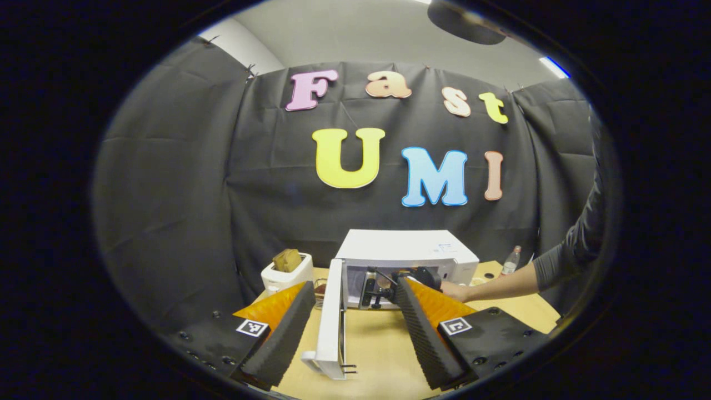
In this image, the depth of the spot at (x=425, y=79) is roughly seventy-five centimetres.
A string stretched from the spot at (x=294, y=279) to the spot at (x=290, y=219) would measure forty centimetres.
The nearer to the camera, of the spot at (x=319, y=312) and the spot at (x=485, y=220), is the spot at (x=319, y=312).
Going straight from the spot at (x=485, y=220) to the spot at (x=319, y=312) covers one hundred one centimetres.
